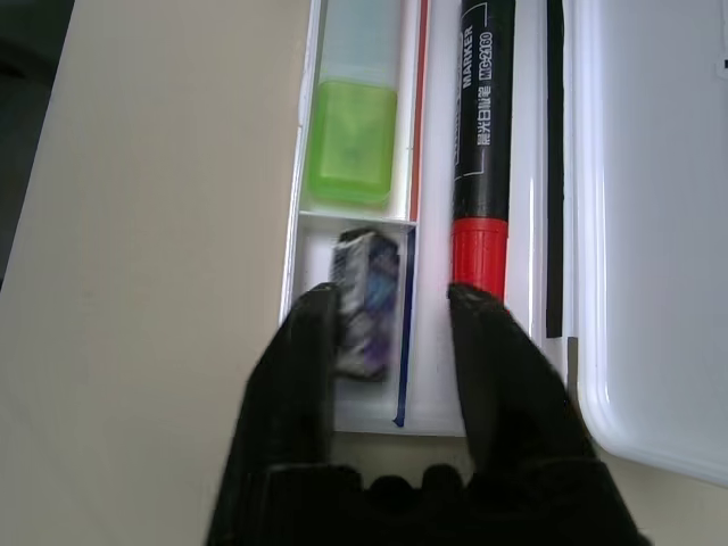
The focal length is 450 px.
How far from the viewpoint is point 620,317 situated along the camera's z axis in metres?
0.128

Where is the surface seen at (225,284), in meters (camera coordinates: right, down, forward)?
(-0.041, 0.004, 0.141)

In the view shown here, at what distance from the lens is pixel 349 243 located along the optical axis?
0.134m

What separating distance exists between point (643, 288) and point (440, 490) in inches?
3.77

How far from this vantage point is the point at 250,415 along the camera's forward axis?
0.252 feet

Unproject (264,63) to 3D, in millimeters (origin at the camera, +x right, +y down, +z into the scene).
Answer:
(-32, -72, 153)

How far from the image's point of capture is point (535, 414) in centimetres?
7.9

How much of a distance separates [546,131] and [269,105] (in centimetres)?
9.8

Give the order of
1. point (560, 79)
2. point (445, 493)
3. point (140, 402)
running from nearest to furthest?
point (445, 493) → point (140, 402) → point (560, 79)

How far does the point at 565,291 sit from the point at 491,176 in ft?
0.142

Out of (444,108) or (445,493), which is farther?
(444,108)

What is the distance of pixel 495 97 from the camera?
0.144m

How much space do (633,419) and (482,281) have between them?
2.10 inches

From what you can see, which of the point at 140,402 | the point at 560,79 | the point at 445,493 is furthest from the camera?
the point at 560,79

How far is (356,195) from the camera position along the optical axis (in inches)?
5.44

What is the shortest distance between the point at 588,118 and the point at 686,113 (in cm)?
3.4

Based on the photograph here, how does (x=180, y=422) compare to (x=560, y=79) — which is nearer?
(x=180, y=422)

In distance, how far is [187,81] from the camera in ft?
0.487

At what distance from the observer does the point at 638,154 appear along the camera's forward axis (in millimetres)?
131

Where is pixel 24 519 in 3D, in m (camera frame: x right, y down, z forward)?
(-0.093, 0.069, 0.125)

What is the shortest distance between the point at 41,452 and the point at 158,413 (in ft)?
0.109

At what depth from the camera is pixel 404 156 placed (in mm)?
151
